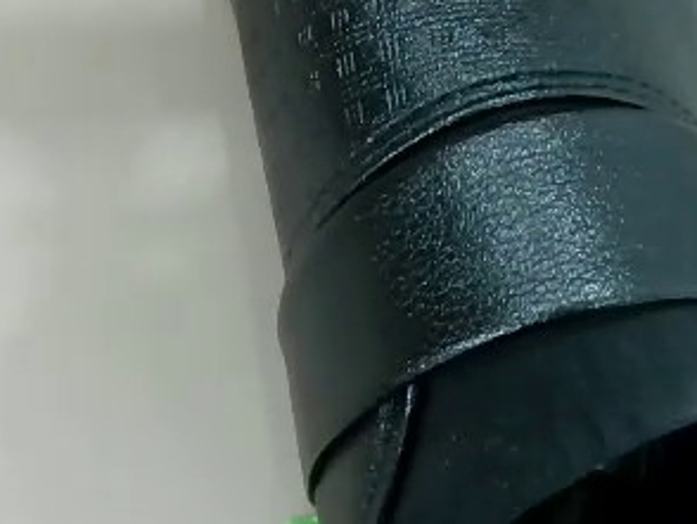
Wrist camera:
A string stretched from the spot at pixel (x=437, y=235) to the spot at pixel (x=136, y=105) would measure 3 in.
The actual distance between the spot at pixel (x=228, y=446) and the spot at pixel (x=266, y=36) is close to 4 in.
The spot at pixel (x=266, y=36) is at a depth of 5 in.
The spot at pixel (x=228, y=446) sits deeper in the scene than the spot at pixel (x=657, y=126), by 3 in.
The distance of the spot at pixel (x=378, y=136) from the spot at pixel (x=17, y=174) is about 3 in.
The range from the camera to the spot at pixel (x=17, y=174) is 6 in.
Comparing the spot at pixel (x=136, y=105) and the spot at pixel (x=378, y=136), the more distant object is the spot at pixel (x=136, y=105).
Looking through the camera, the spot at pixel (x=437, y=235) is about 4 in away.
